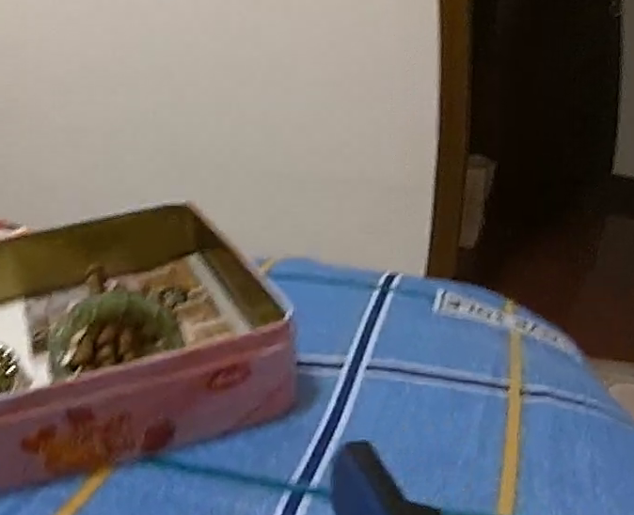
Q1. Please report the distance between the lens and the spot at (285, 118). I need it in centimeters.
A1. 126.9

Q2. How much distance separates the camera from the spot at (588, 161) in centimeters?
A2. 268.9

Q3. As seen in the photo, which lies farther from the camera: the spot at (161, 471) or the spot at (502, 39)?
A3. spot at (502, 39)

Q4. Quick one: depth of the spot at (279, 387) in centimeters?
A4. 23.9

